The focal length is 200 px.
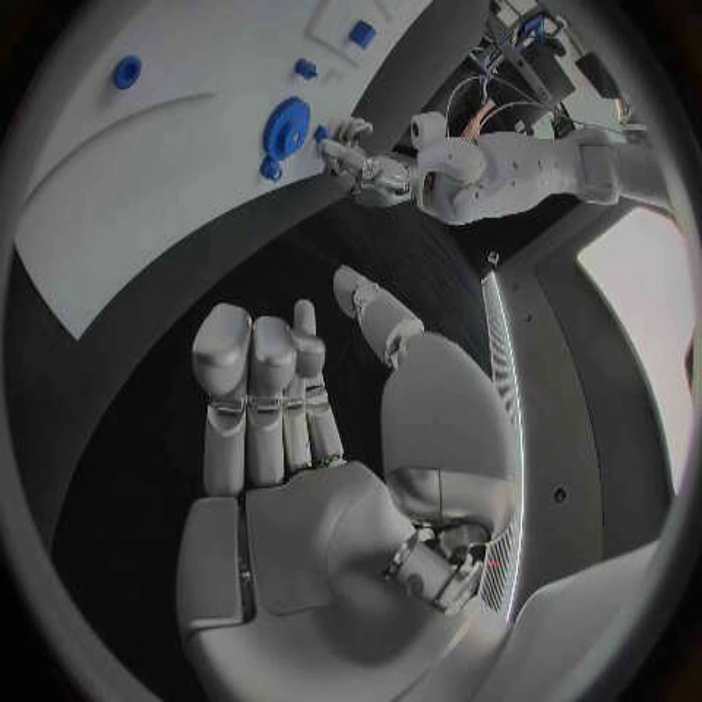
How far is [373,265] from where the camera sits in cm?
95.5

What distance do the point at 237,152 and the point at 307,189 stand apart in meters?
0.231

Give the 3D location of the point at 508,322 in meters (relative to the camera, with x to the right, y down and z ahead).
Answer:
(1.843, -0.255, 1.771)

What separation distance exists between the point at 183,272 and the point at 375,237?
1.039m

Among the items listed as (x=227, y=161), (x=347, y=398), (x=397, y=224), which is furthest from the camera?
(x=397, y=224)

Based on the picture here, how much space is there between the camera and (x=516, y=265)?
6.412ft

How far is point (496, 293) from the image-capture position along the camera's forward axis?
2128 millimetres

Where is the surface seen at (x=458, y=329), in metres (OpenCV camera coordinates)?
(0.870, -0.129, 1.366)

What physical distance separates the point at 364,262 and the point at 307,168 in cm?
68.0

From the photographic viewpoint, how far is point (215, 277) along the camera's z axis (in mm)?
270

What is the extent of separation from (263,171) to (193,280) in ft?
0.493

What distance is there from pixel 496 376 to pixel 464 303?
0.671 metres

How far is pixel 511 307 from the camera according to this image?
1.820 meters

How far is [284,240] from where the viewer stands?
680mm

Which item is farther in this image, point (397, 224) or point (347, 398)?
point (397, 224)

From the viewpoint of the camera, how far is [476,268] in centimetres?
248.5

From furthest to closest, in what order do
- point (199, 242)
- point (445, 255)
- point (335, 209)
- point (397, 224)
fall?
1. point (445, 255)
2. point (397, 224)
3. point (335, 209)
4. point (199, 242)

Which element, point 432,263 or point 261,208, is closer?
point 261,208

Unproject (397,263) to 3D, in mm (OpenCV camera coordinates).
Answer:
(306, -411, 1099)

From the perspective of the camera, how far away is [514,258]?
205.2 centimetres

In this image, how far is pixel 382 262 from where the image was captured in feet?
3.319

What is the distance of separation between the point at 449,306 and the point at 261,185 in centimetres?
150.0

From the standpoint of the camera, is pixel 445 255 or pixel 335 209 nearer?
pixel 335 209
